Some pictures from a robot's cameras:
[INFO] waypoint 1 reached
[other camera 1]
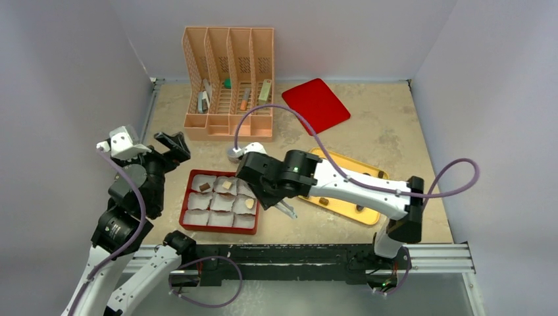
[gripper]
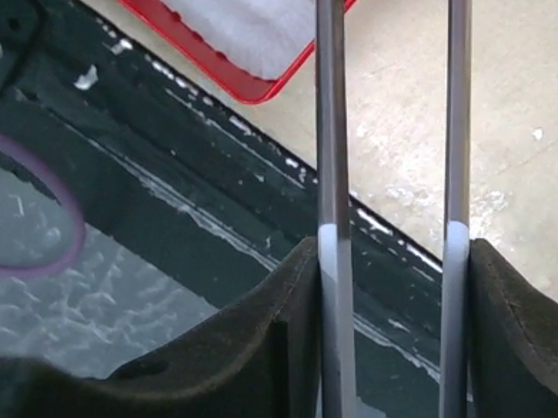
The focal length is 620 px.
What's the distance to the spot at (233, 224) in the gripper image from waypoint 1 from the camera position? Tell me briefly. The spot at (233, 224) in the gripper image from waypoint 1 sits about 38.4 centimeters away.
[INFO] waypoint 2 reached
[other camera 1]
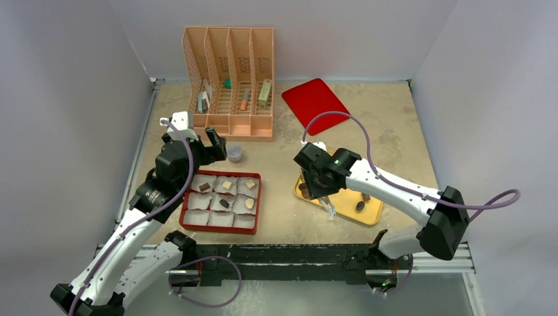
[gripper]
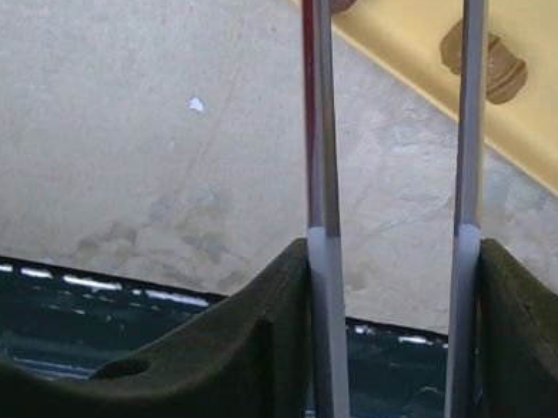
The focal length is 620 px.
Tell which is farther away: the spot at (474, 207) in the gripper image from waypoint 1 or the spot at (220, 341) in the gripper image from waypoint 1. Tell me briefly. The spot at (474, 207) in the gripper image from waypoint 1 is further away.
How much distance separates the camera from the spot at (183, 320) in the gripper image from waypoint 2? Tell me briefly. It's about 31.6 centimeters away.
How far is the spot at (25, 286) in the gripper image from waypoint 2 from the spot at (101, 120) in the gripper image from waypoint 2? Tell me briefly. Just about 9.9 centimeters.
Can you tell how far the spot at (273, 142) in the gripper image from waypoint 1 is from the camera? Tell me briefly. 36.1 centimeters from the camera.
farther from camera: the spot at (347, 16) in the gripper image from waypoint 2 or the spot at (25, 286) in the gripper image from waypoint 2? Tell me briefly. The spot at (25, 286) in the gripper image from waypoint 2, I'd say.
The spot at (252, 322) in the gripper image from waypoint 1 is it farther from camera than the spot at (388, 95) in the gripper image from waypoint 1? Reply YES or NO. NO.
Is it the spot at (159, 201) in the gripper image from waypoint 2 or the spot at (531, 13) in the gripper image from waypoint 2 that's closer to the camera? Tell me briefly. It's the spot at (531, 13) in the gripper image from waypoint 2.
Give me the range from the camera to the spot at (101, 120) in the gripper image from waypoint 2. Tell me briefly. Close to 26.3 centimeters.
